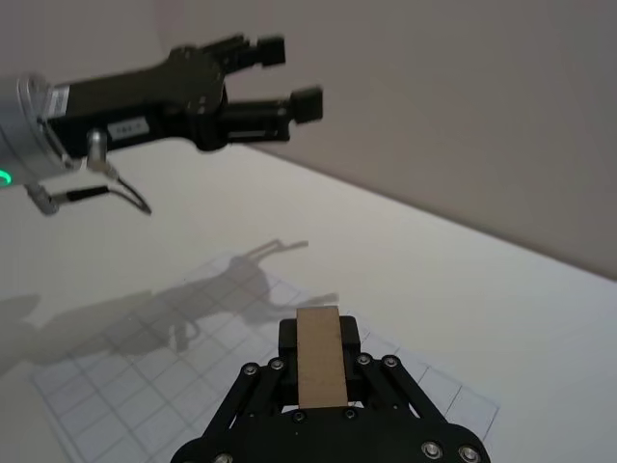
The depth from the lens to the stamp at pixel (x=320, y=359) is 0.143 metres.
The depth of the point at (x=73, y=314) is 0.336 metres.
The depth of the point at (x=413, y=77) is 0.393 metres.
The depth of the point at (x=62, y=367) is 0.294 metres.
